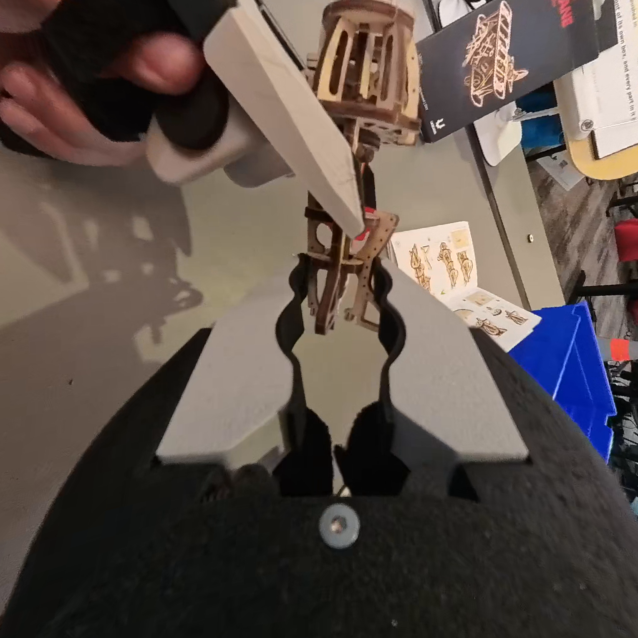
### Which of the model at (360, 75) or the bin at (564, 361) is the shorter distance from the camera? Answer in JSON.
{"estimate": "model"}

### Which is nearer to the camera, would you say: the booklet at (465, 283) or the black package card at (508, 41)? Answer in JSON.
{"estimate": "black package card"}

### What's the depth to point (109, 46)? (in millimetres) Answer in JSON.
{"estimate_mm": 91}

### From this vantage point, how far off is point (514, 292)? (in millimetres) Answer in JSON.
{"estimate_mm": 512}

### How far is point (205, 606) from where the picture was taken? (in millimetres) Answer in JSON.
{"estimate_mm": 46}

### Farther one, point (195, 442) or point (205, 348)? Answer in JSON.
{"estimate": "point (205, 348)"}

